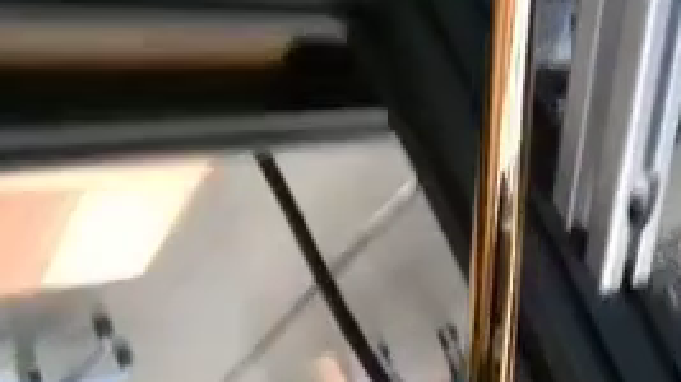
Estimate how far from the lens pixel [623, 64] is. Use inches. Its depth is about 7.0 in.
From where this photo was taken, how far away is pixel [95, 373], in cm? 297.6 cm or so.
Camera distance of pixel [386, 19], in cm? The camera is 21.9 cm from pixel [386, 19].
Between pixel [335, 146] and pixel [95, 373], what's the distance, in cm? That's roughly 293.5 cm.
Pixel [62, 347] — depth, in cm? It's roughly 278.6 cm from the lens.
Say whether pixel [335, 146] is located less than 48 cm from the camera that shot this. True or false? true
